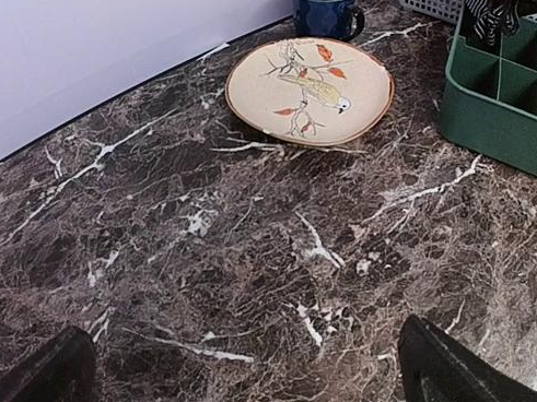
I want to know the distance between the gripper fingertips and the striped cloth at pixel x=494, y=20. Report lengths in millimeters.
approx 446 millimeters
